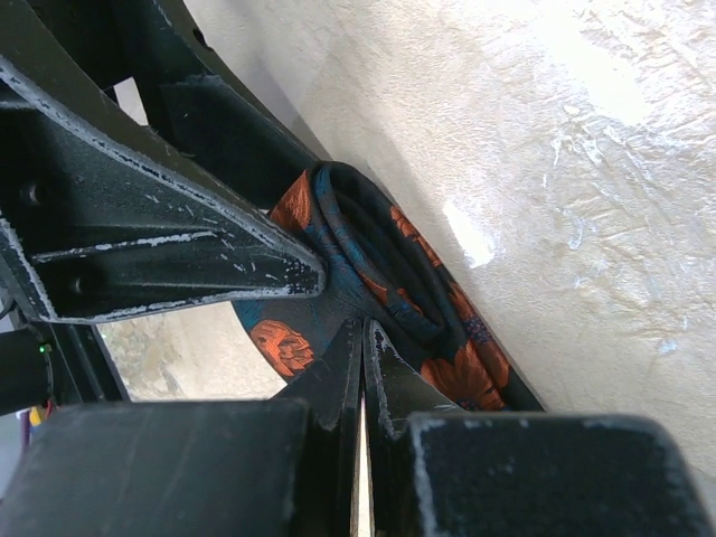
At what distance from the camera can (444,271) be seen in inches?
6.39

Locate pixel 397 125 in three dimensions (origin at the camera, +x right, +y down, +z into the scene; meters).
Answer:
(0.012, -0.057, 0.169)

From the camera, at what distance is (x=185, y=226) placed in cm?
12.5

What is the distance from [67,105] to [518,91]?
0.417 feet

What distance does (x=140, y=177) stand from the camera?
115mm

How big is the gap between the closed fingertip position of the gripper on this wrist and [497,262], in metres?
0.052

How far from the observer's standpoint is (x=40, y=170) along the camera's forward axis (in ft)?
0.371

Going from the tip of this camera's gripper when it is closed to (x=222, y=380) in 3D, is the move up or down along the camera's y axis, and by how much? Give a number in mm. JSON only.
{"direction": "down", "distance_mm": 42}

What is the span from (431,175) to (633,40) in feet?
0.236

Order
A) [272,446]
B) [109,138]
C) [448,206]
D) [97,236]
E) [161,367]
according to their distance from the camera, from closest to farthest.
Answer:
1. [272,446]
2. [109,138]
3. [97,236]
4. [448,206]
5. [161,367]

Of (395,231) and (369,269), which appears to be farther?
(395,231)

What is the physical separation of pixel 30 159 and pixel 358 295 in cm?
9.6

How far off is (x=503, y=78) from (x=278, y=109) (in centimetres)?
10.5

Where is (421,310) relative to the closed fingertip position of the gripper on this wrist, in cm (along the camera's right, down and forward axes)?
(2.0, -0.6, 0.1)

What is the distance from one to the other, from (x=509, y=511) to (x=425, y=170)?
146 millimetres

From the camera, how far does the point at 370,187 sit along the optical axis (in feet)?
0.552

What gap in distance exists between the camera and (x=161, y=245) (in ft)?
0.424

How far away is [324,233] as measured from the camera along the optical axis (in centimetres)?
14.4

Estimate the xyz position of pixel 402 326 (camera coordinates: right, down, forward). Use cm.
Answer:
(1.2, 1.7, 14.7)

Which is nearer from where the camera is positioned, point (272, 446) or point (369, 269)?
point (272, 446)

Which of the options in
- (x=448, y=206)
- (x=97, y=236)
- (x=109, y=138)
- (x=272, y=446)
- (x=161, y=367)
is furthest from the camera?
(x=161, y=367)

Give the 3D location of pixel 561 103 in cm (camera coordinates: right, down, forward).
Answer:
(6.1, -5.4, 13.6)

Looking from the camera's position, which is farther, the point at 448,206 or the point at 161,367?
the point at 161,367

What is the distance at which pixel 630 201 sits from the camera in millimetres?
129

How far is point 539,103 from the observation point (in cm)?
14.0

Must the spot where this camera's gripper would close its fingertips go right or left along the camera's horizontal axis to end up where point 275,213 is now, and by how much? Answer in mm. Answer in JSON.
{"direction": "left", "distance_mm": 31}
